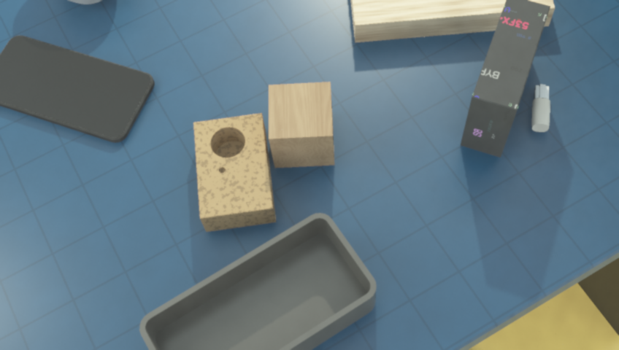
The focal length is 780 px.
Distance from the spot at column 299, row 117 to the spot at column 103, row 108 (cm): 19.4 centimetres
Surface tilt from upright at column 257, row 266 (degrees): 1°
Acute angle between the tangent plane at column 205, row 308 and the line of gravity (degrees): 89°
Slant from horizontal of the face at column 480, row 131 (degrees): 90°
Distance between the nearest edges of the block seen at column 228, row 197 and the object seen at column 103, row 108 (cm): 6.3 centimetres
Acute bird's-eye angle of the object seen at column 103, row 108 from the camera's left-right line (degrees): 21°
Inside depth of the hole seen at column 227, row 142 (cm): 2.5 centimetres
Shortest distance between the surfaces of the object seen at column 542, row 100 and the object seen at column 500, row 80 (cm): 1.0 centimetres
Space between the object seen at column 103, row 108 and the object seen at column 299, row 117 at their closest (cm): 11.9 centimetres
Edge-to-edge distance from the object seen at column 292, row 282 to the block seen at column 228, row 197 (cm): 2.6 centimetres
